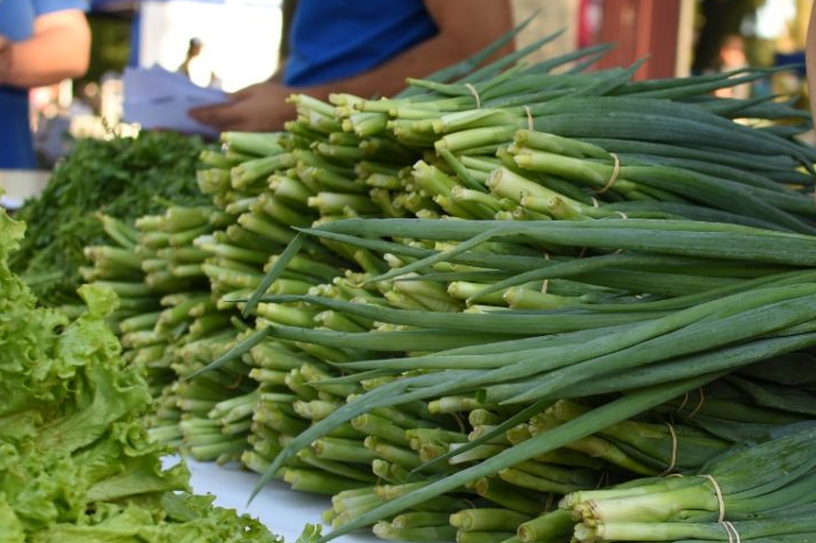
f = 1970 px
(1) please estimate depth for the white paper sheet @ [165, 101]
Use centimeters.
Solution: 386.1 cm
